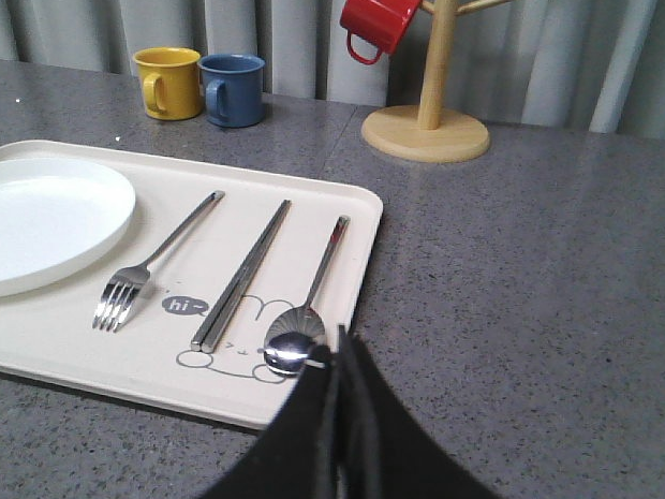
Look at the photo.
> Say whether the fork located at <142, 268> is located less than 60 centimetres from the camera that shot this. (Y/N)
Y.
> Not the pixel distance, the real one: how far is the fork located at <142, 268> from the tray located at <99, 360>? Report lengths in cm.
About 7.2 centimetres.
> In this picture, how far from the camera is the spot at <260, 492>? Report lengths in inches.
About 2.6 inches.
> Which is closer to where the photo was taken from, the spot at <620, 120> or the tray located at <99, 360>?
The tray located at <99, 360>.
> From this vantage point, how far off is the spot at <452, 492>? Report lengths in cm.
About 6.4 centimetres.
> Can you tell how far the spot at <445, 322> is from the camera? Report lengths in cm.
About 35.7 centimetres.
